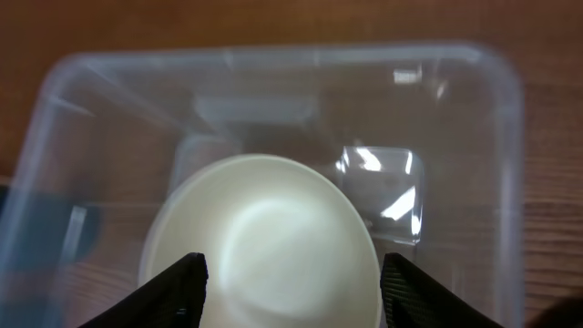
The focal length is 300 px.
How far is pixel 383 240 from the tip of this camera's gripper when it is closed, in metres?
0.175

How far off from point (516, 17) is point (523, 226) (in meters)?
0.181

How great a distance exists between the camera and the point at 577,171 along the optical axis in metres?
0.222

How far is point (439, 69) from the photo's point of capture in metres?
0.146

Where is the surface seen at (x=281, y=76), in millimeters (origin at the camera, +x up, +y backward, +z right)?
(53, -182, -5)

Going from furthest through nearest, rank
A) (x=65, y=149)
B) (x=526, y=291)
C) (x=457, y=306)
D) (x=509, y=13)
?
(x=65, y=149) → (x=509, y=13) → (x=526, y=291) → (x=457, y=306)

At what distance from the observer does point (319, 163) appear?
0.278 meters

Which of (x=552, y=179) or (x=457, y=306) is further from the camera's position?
(x=552, y=179)

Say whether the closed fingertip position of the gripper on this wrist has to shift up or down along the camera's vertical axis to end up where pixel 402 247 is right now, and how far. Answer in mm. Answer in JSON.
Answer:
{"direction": "down", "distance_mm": 35}

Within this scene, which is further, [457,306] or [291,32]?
[291,32]

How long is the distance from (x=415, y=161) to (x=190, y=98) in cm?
19.2

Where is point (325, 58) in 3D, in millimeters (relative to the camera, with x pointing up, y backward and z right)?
(57, -163, 20)

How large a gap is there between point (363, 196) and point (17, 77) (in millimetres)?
529

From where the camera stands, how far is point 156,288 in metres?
0.070

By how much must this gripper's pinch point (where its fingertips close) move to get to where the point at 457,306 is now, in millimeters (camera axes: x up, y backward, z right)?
(5, 34, 35)

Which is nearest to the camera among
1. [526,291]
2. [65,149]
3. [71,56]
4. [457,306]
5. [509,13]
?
[457,306]

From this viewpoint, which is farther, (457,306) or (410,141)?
(410,141)

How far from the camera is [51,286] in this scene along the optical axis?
1.102 feet

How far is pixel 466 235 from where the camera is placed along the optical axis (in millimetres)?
233

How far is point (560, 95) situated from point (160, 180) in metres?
0.379

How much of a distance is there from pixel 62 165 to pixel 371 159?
0.378 metres

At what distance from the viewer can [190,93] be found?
0.713ft

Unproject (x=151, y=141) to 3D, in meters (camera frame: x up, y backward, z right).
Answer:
(0.024, -0.341, -0.159)

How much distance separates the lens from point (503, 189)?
23.3 centimetres

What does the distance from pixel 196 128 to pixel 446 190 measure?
0.756 ft

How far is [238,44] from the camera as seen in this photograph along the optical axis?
33.8 centimetres

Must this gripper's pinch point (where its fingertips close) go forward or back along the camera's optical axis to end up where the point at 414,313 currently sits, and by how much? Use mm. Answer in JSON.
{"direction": "back", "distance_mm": 23}
